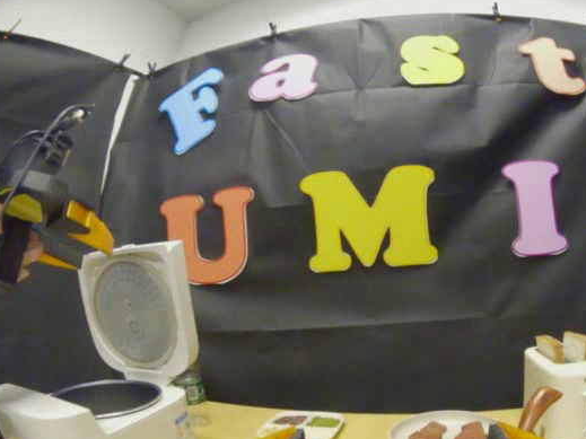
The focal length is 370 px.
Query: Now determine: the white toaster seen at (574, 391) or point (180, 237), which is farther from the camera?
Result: point (180, 237)
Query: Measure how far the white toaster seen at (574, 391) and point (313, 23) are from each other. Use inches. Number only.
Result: 59.0
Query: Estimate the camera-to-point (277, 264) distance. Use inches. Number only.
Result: 39.8
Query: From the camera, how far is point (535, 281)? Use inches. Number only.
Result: 29.8
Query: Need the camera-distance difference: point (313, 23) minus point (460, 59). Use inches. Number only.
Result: 9.9
